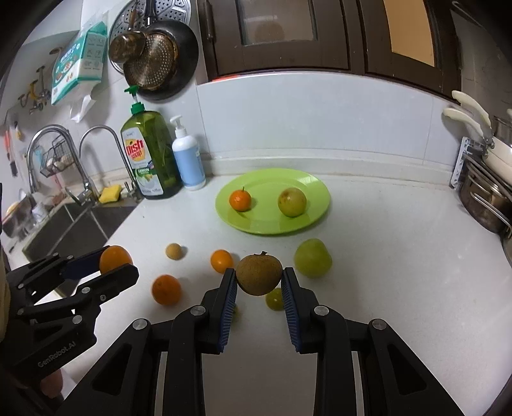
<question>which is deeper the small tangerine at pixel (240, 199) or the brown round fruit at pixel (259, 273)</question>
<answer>the small tangerine</answer>
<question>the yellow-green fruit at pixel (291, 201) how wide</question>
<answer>~4.9 centimetres</answer>
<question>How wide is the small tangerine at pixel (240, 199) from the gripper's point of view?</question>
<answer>~4.1 centimetres</answer>
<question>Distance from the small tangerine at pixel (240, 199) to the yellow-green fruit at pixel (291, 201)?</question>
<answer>~9.3 centimetres</answer>
